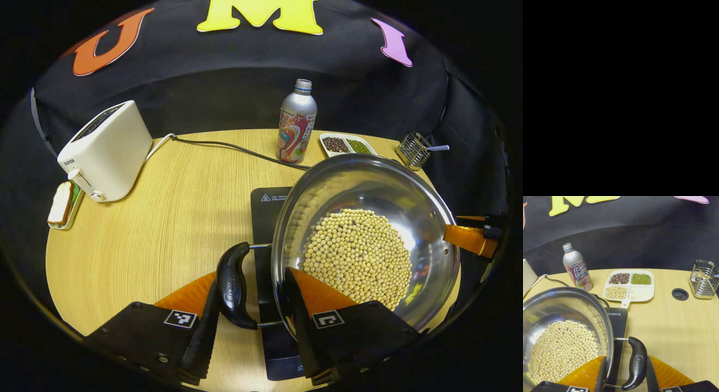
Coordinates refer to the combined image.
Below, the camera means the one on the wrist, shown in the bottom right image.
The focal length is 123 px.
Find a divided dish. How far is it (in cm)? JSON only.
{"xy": [630, 285], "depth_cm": 36.9}
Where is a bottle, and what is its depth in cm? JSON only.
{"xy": [576, 267], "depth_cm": 32.2}
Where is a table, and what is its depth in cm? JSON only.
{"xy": [679, 294], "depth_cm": 33.1}
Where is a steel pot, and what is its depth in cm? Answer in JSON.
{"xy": [547, 304], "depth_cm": 22.4}
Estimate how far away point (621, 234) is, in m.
0.409
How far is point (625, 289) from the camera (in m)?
0.365
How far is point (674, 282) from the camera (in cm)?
36.3
